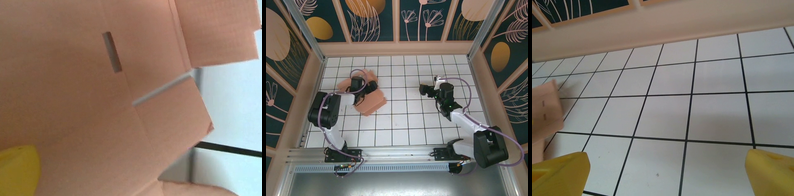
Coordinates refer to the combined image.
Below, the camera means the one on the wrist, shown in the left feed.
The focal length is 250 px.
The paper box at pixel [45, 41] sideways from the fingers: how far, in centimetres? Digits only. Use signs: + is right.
-4.6
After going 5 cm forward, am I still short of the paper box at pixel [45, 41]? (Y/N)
N
